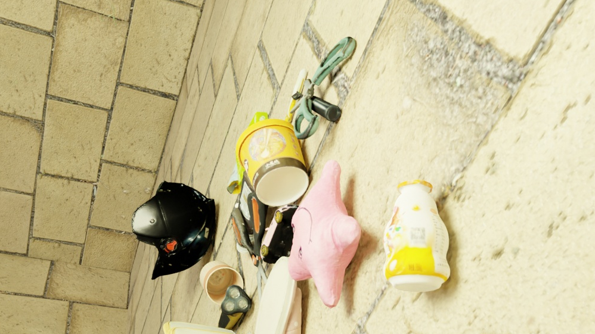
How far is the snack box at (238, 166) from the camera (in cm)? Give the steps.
Edge pixels: (264, 111), (236, 177)
Actual size parallel to the image plane ≈ 14.4 cm
Apparent size = √((264 − 236)² + (177 − 111)²) = 72 px
Focal length ≈ 550 px
Distance = focal length × actual size ÷ apparent size = 550 × 14.4 ÷ 72 = 110.0 cm
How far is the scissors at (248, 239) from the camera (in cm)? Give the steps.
Edge pixels: (258, 201), (258, 296)
Actual size parallel to the image plane ≈ 17.7 cm
Apparent size = 296 − 201 = 95 px
Distance = focal length × actual size ÷ apparent size = 550 × 17.7 ÷ 95 = 102.5 cm
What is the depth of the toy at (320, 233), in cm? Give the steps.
Edge pixels: (337, 162), (295, 281)
Actual size parallel to the image plane ≈ 17.2 cm
Apparent size = √((337 − 295)² + (281 − 162)²) = 126 px
Distance = focal length × actual size ÷ apparent size = 550 × 17.2 ÷ 126 = 75.1 cm
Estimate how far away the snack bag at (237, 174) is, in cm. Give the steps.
Edge pixels: (262, 111), (230, 193)
Actual size parallel to the image plane ≈ 20.1 cm
Apparent size = √((262 − 230)² + (193 − 111)²) = 88 px
Distance = focal length × actual size ÷ apparent size = 550 × 20.1 ÷ 88 = 125.6 cm
